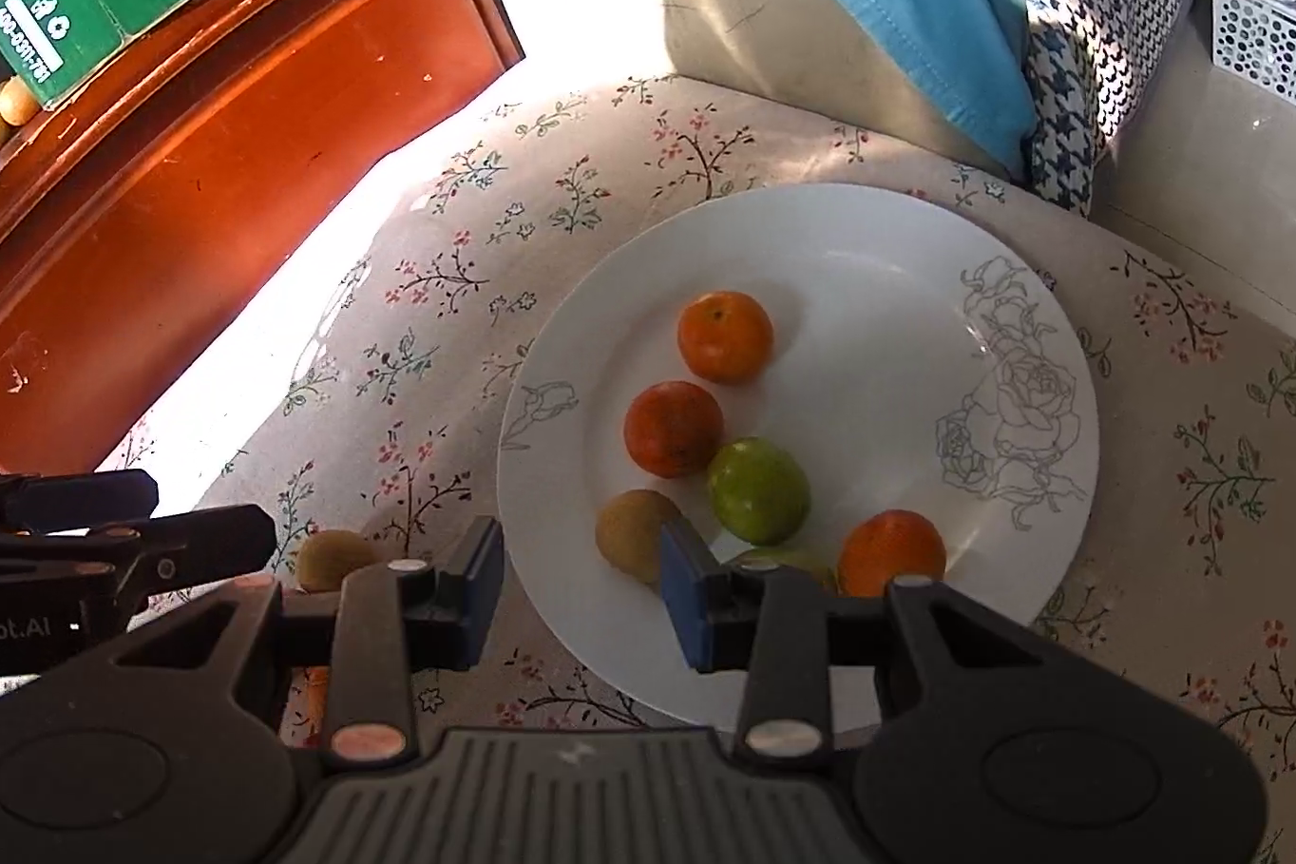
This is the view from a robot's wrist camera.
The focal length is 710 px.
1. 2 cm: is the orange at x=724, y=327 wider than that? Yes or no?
yes
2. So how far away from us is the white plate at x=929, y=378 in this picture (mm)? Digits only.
216
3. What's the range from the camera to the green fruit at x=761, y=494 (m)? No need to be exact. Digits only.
0.19
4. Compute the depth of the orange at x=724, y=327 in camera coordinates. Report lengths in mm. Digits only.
230
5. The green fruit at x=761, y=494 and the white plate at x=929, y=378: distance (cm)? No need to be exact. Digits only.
8
